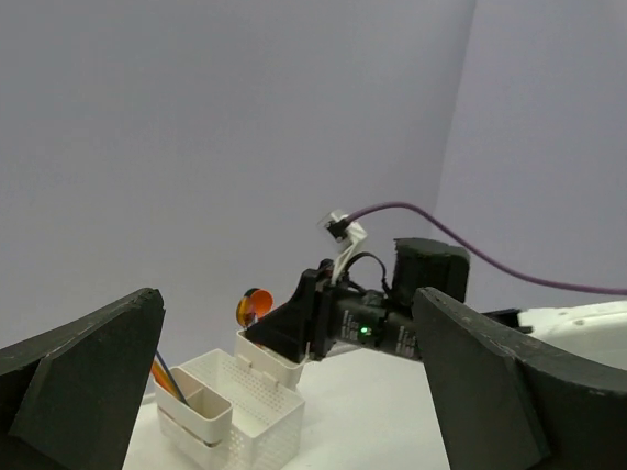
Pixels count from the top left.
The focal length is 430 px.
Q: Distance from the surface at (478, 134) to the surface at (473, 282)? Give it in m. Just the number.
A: 0.330
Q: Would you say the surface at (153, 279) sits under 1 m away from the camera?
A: yep
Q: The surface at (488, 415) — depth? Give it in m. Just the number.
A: 0.088
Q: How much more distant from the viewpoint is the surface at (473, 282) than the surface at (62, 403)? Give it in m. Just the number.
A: 0.896
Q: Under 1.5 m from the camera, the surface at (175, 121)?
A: yep
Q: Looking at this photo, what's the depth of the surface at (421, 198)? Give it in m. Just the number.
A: 1.016
